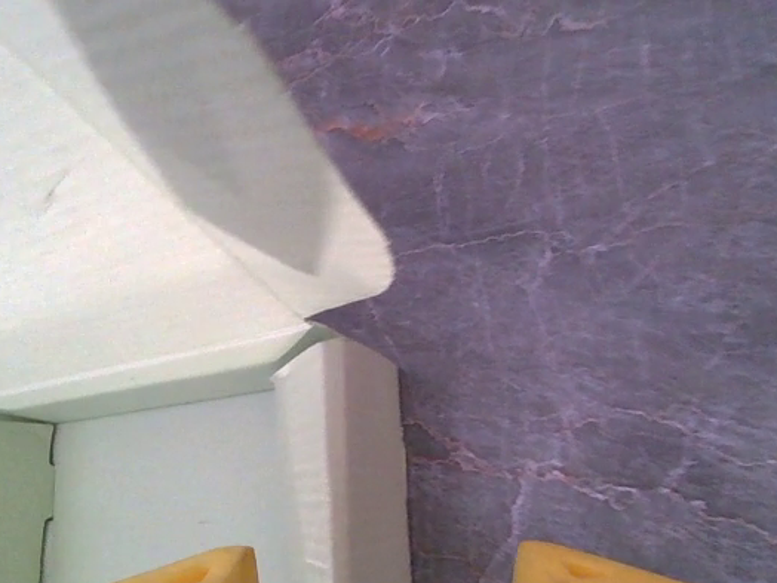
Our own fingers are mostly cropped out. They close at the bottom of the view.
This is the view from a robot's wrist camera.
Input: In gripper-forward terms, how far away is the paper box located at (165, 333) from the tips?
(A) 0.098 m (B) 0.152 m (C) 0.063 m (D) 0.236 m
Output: C
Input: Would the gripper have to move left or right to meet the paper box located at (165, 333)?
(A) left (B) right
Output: A
